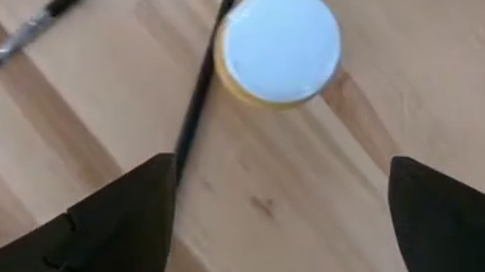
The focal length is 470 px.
Can I get the width of the white cap? Reply in plain English.
Answer:
It's about 27 millimeters across.
So how far away from us is the white cap in this picture? Reply in plain English.
Answer:
Around 106 millimeters.
